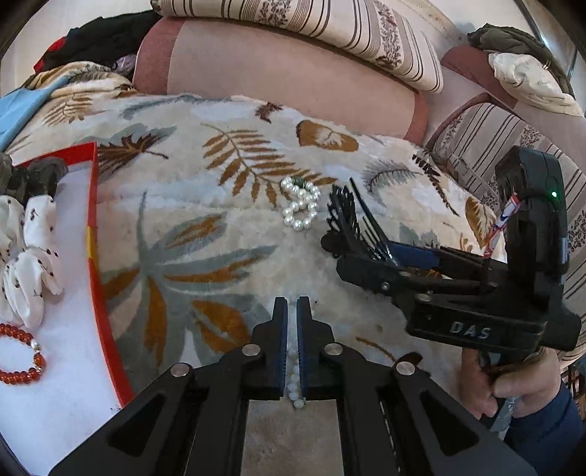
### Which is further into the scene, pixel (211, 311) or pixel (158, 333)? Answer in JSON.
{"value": "pixel (211, 311)"}

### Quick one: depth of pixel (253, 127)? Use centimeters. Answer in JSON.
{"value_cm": 30.9}

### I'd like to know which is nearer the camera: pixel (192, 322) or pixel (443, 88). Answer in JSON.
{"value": "pixel (192, 322)"}

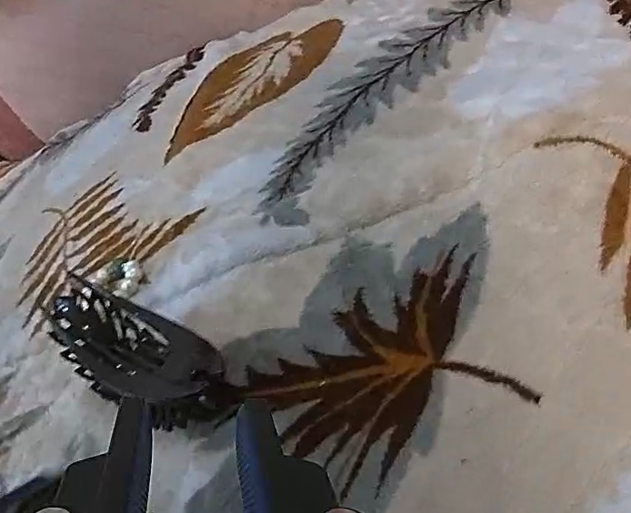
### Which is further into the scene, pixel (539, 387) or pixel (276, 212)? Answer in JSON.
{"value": "pixel (276, 212)"}

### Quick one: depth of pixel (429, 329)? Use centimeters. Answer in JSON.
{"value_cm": 21.2}

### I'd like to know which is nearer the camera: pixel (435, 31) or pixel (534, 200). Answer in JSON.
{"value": "pixel (534, 200)"}

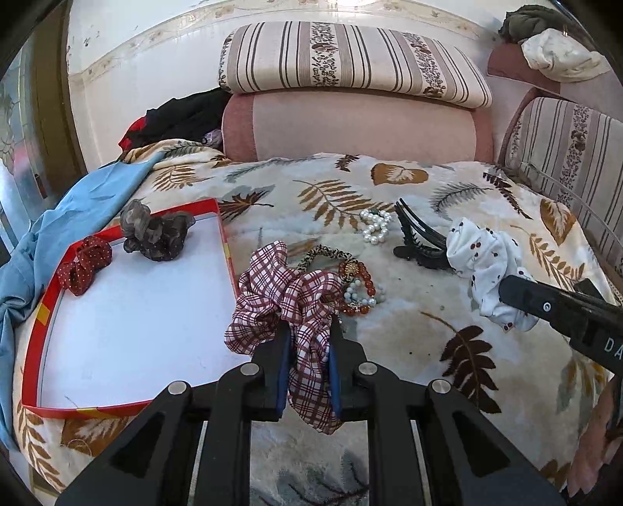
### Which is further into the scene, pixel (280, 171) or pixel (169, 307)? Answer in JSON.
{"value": "pixel (280, 171)"}

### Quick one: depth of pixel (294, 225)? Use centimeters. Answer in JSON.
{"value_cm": 29.9}

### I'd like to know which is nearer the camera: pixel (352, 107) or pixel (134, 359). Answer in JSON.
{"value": "pixel (134, 359)"}

